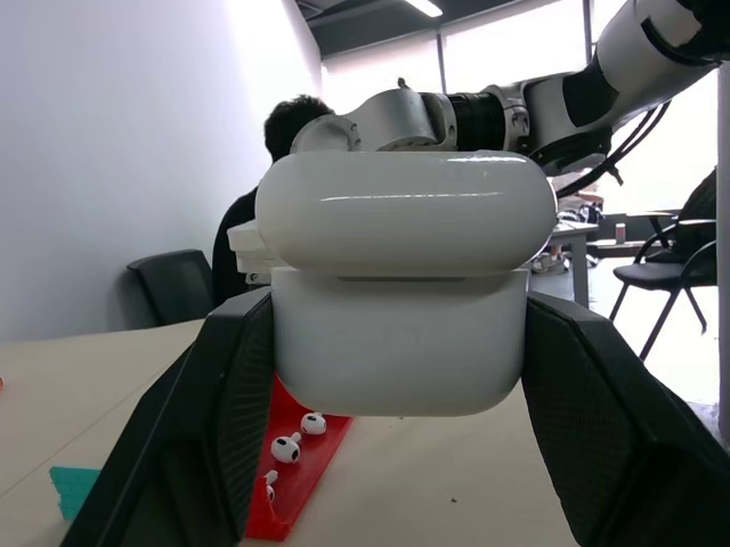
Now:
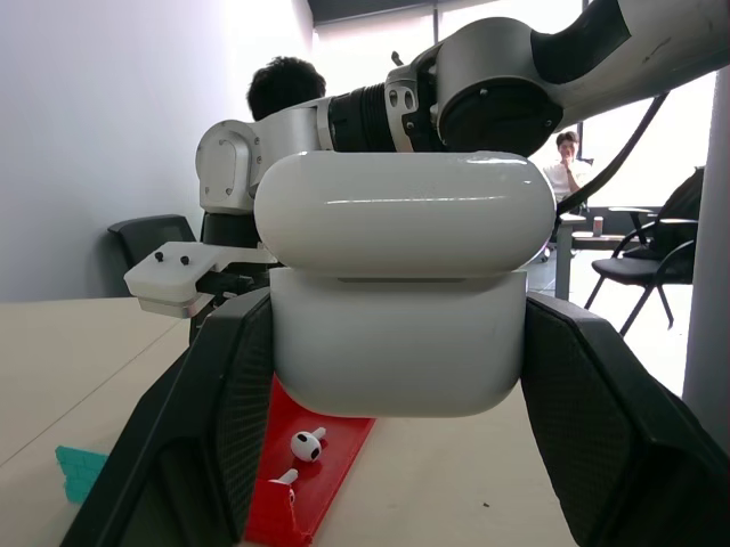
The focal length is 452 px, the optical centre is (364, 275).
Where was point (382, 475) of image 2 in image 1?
[362, 476]
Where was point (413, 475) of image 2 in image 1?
[392, 475]
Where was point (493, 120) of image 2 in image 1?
moved
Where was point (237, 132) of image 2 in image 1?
moved
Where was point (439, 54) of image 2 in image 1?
moved
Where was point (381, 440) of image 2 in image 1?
[365, 444]
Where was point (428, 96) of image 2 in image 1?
moved
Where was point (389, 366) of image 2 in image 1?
moved
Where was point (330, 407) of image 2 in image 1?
on the gripper
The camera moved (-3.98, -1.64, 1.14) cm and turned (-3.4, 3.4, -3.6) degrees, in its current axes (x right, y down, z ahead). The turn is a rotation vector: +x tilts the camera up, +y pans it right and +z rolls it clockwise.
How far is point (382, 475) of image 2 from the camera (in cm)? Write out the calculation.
Same point in image 1: (362, 476)
Lens distortion: small
Corrected for the turn = (362, 476) rotated by (3.4, -3.4, 3.6) degrees = (324, 444)
Parallax in x = 324 - 382 = -58 px
Pixels from centre = 324 - 364 = -40 px
Depth = (focal length × move right - pixels from centre × move ahead) / parallax = (452 × (-3.98) - (-40) × 1.14) / (-58) = (-1798.96 - (-45.6)) / (-58) = -1753.36 / (-58) = 30.2 cm
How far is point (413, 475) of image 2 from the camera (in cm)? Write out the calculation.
Same point in image 1: (392, 475)
Lens distortion: small
Corrected for the turn = (392, 475) rotated by (3.4, -3.4, 3.6) degrees = (353, 444)
Parallax in x = 353 - 413 = -60 px
Pixels from centre = 353 - 364 = -11 px
Depth = (focal length × move right - pixels from centre × move ahead) / parallax = (452 × (-3.98) - (-11) × 1.14) / (-60) = (-1798.96 - (-12.54)) / (-60) = -1786.42 / (-60) = 29.8 cm
